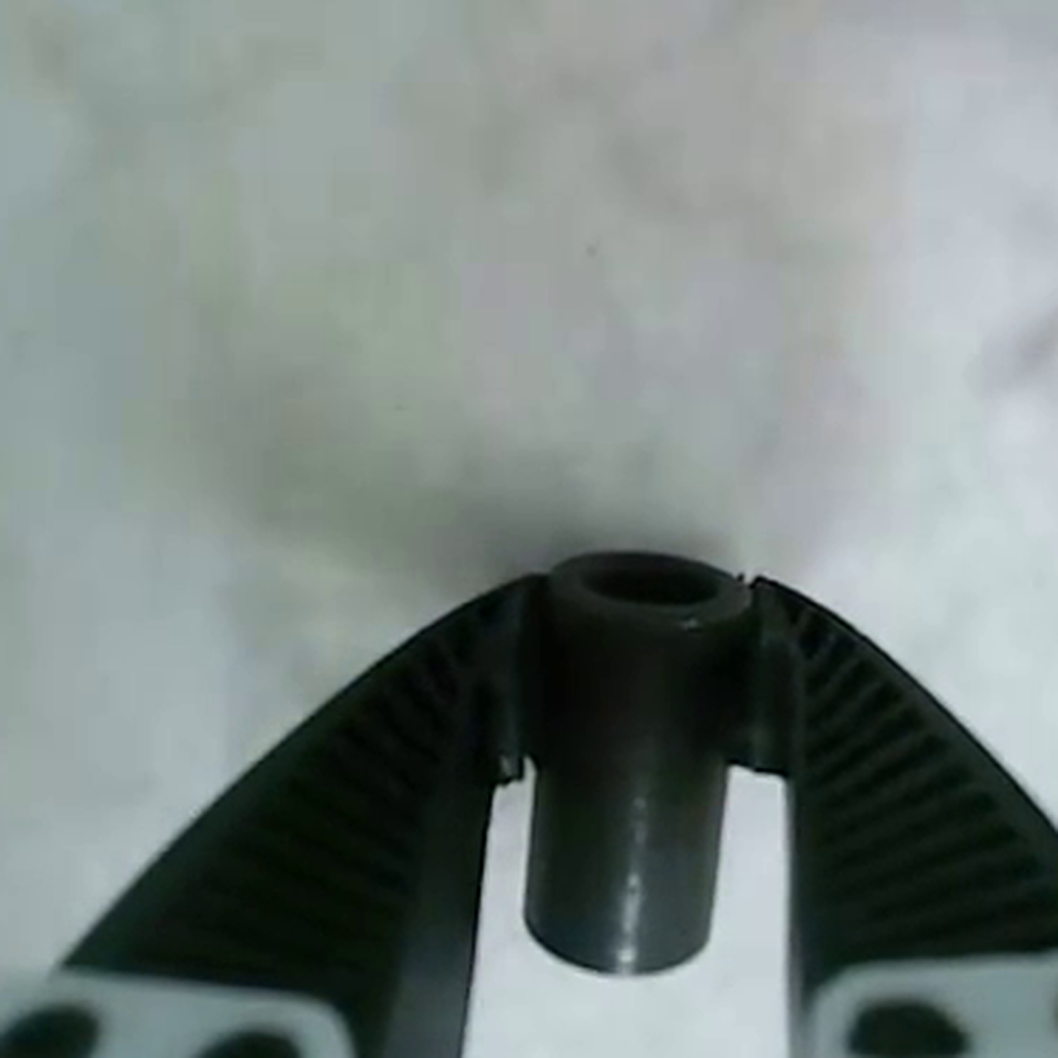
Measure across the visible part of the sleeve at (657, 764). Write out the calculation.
Actual size ≈ 3.9 cm
Endpoints: (657, 555), (657, 971)
Size in the image = 971 - 555 = 416 px
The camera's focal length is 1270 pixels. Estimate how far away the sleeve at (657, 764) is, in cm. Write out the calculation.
Depth = focal length * actual size / size in the image = 1270 * 3.9 / 416 = 11.9 cm
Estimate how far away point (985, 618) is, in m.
0.136
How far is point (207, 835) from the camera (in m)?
0.092
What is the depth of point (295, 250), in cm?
11.9
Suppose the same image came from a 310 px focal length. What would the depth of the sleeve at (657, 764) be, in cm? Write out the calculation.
Depth = focal length * actual size / size in the image = 310 * 3.9 / 416 = 2.9 cm
